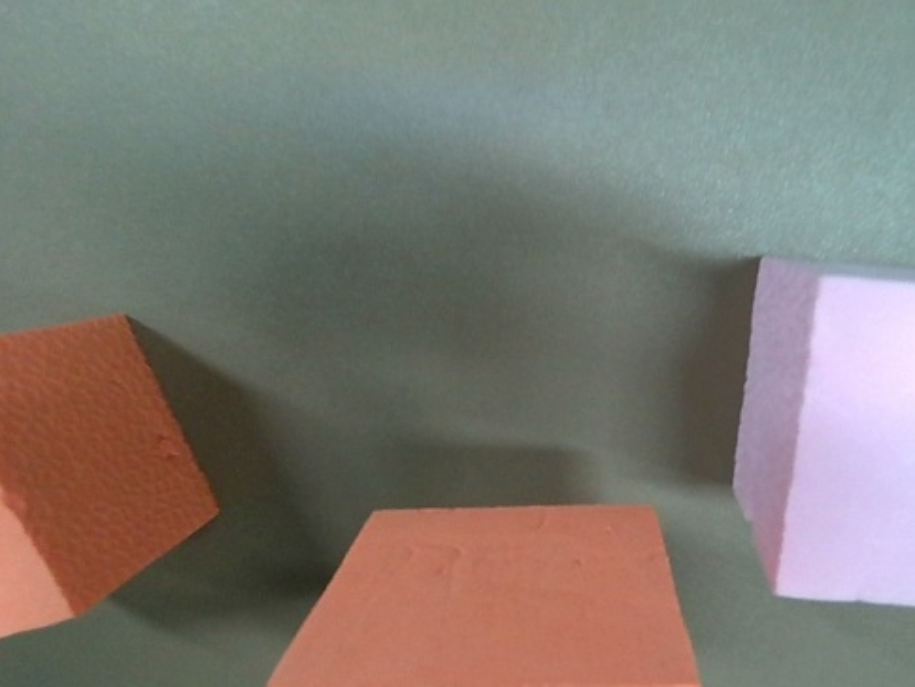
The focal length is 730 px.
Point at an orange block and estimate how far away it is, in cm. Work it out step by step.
Location: (80, 480)
Endpoints: (43, 328), (92, 605)
Apparent size = sqrt((92 - 43)**2 + (605 - 328)**2) = 281 px
Actual size ~ 6.4 cm
Depth = focal length * actual size / apparent size = 730 * 6.4 / 281 = 16.6 cm
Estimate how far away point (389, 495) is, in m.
0.20
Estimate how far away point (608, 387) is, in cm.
18.6
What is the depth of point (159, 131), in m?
0.17
